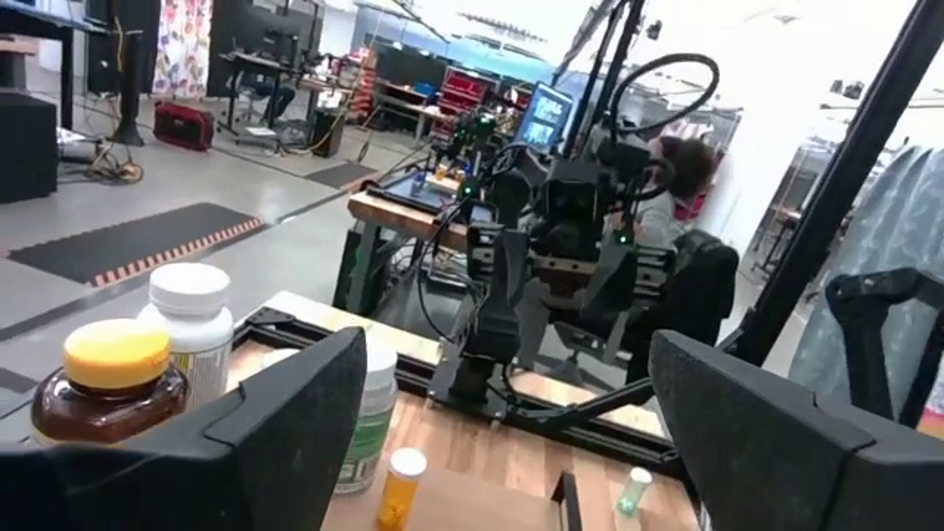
Query: If the gripper wants to line up with the white bottle near (188, 310), which way should it move laterally?
Result: left
Query: To line up with the gripper, should the cap near (115, 348) travel right or left across the picture?
Result: right
